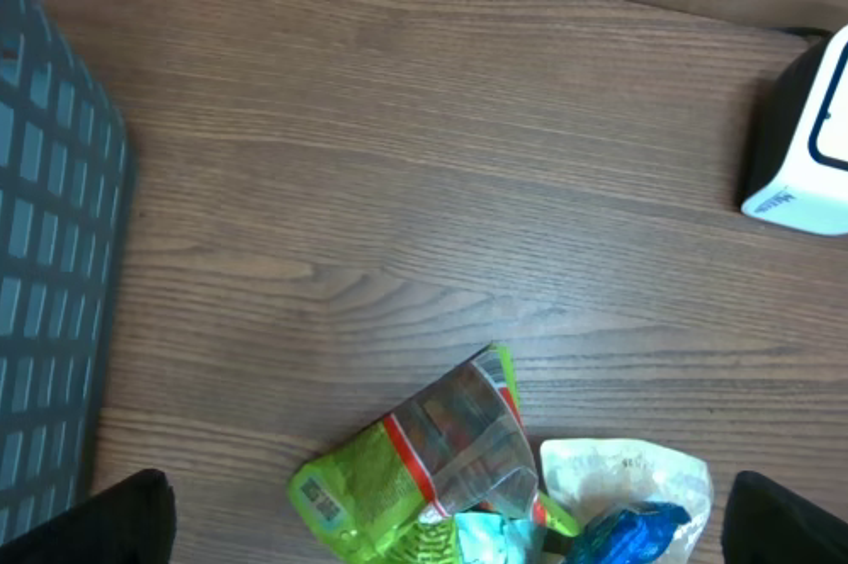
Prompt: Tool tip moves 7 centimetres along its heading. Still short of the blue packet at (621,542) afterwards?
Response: yes

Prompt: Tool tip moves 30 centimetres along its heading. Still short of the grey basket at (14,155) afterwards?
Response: no

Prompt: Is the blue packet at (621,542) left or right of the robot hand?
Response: right

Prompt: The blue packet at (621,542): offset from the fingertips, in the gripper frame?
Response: 9.4 centimetres right, 16.4 centimetres down, 13.3 centimetres forward

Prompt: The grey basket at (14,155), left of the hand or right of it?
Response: left

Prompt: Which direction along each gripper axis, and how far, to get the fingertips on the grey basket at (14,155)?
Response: 19.2 centimetres left, 2.6 centimetres up, 18.0 centimetres forward

